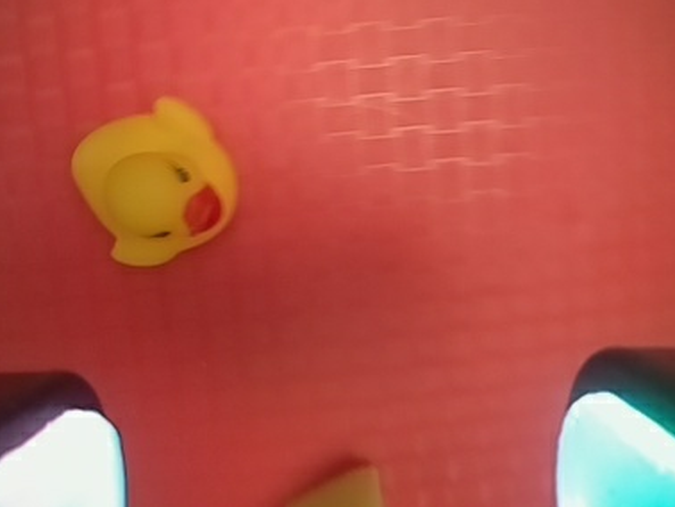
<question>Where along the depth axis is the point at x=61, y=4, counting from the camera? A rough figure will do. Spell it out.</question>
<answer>One hundred twenty-three millimetres</answer>
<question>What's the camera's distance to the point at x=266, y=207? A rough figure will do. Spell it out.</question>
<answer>One hundred thirty-seven millimetres</answer>
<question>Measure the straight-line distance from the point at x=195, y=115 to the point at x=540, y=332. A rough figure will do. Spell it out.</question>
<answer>Ninety-nine millimetres</answer>
